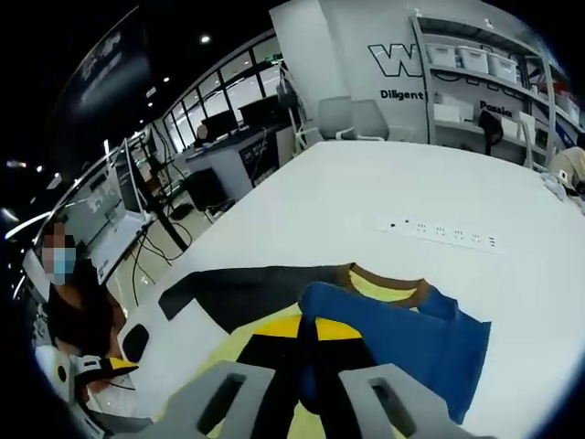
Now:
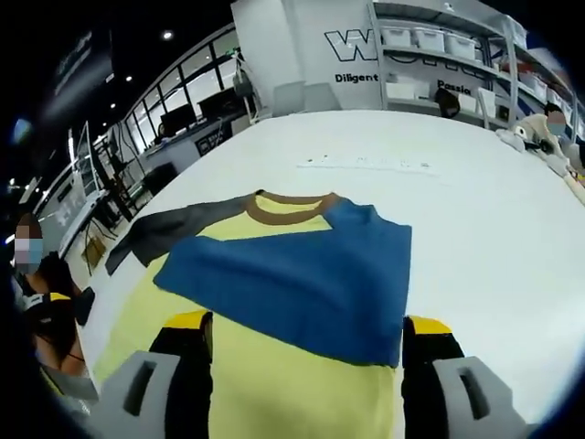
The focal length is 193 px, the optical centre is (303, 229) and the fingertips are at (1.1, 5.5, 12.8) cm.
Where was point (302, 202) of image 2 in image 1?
[395, 286]
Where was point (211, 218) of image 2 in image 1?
[301, 286]
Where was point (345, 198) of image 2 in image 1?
[434, 287]
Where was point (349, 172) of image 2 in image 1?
[428, 245]
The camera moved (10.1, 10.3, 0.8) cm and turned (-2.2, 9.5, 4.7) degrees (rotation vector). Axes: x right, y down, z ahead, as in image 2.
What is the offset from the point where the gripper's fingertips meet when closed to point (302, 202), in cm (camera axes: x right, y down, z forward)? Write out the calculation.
Match in image 1: (395, 286)
Lens distortion: too large to triangulate
Depth by eye ≈ 26.6 cm
Right of the camera = (x − centre x) × depth ÷ focal length = (302 − 303) × 26.6 ÷ 193 = -0.1 cm
Down from the camera = (y − centre y) × depth ÷ focal length = (202 − 229) × 26.6 ÷ 193 = -3.7 cm
From the fingertips = (right, down, depth) − fingertips = (-0.1, -3.7, 26.6) − (1.1, 5.5, 12.8) = (-1.2, -9.2, 13.8) cm
Is that point where the fingertips would close? no
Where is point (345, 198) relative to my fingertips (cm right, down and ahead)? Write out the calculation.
Match in image 1: (434, 287)
Lens distortion: too large to triangulate
Depth by eye ≈ 25.2 cm
Right of the camera ≈ 5.7 cm
Down from the camera ≈ -4.0 cm
From the fingertips = (right, down, depth) − fingertips = (5.7, -4.0, 25.2) − (1.1, 5.5, 12.8) = (4.6, -9.5, 12.4) cm
Is that point where the fingertips would close? no
